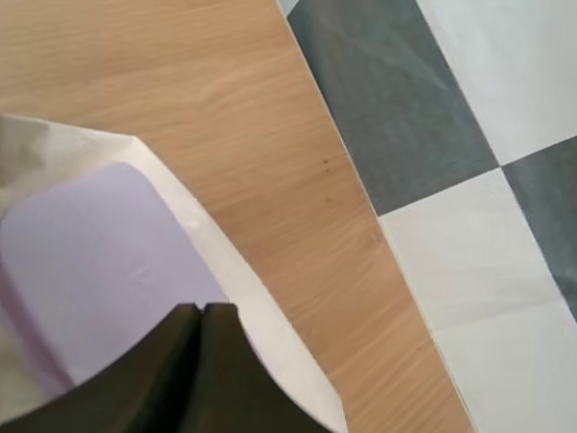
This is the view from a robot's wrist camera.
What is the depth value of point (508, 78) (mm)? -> 277
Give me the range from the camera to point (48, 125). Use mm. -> 185
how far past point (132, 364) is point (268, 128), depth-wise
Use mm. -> 229
